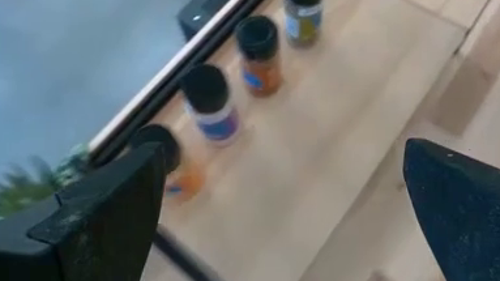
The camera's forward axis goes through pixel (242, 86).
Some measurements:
Vector, fingertips to the orange-labelled jar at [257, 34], camera axes x right, y down, z forward, cm. (0.6, -6.9, 30.6)
